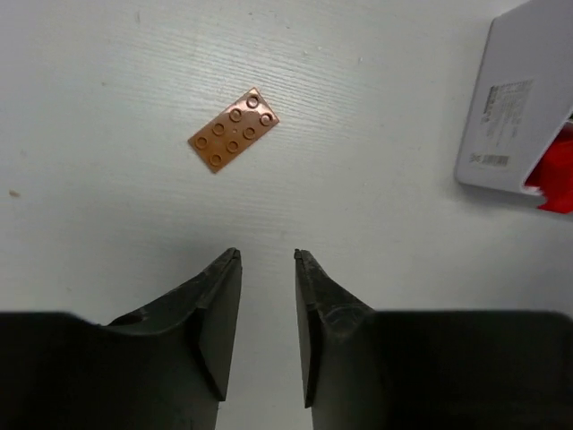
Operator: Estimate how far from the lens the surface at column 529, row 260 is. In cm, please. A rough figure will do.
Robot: Roughly 35 centimeters.
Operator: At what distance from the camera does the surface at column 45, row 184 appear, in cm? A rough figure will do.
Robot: Looks like 25 centimeters.
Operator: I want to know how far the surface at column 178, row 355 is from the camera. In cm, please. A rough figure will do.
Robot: Approximately 6 centimeters.
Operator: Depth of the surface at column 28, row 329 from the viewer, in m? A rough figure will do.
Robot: Roughly 0.03 meters from the viewpoint.
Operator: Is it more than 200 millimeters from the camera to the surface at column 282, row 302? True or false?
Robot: True
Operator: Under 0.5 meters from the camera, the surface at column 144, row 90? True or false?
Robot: True
